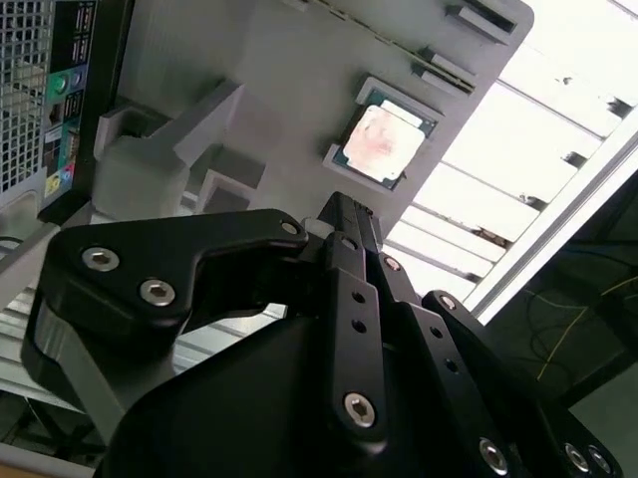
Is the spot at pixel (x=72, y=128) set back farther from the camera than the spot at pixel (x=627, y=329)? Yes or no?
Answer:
no
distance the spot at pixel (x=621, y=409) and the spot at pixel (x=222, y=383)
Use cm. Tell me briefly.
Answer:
About 195.0 cm, straight-line.
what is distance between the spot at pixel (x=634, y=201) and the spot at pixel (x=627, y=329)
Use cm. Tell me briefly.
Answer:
Roughly 44.9 cm.
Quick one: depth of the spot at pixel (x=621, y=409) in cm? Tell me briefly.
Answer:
About 148.8 cm from the camera.
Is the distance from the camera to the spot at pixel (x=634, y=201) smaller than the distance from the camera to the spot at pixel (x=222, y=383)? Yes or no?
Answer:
no
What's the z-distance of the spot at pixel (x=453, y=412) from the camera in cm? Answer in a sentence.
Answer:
Its depth is about 7.1 cm.
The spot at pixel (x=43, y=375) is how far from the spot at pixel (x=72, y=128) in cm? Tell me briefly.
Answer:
Estimated: 22.4 cm.
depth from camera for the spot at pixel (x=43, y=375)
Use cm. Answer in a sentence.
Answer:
Its depth is about 8.1 cm.
